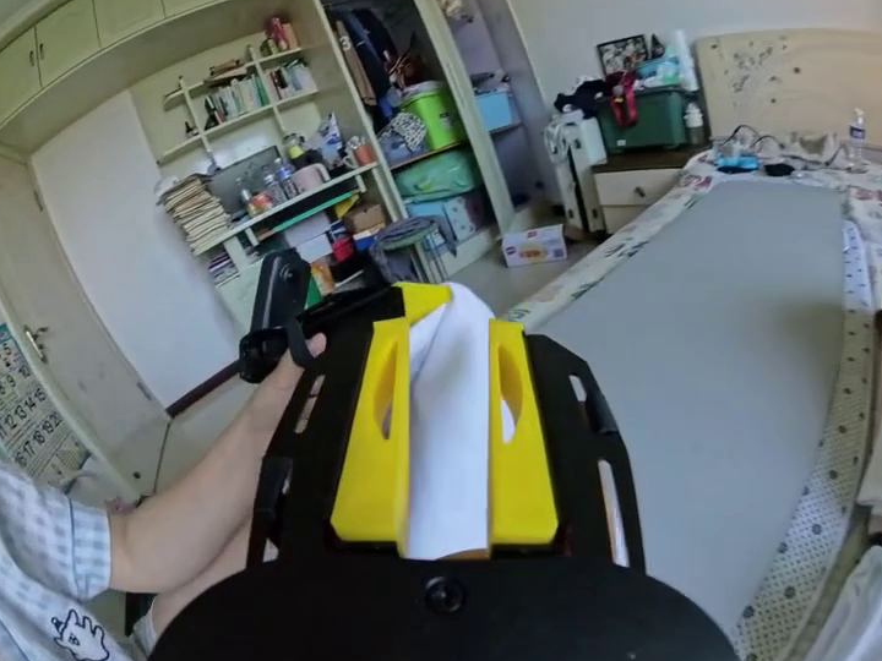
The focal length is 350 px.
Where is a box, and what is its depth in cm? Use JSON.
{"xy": [533, 246], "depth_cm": 305.7}
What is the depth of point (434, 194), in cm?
328.1
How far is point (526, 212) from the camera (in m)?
3.810
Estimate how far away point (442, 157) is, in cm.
318.4
